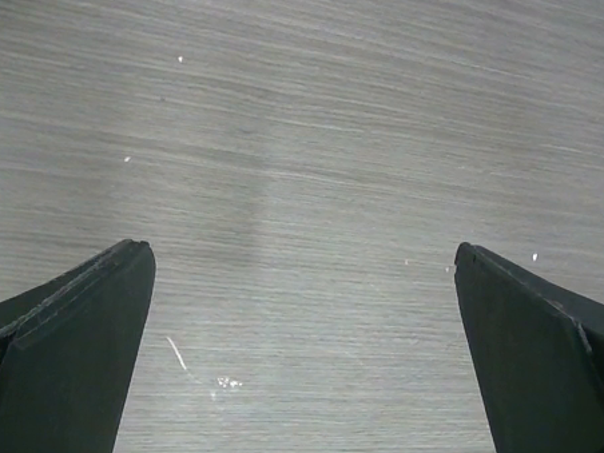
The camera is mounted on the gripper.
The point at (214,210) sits 342 mm from the camera.
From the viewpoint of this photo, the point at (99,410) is 116 mm away.
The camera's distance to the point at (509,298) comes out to 111 mm.
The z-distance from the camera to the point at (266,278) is 352 mm.
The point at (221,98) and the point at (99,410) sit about 257 mm from each other.
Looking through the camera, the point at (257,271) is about 350 mm away.
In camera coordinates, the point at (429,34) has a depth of 384 mm.
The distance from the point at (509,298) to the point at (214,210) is 253 mm.
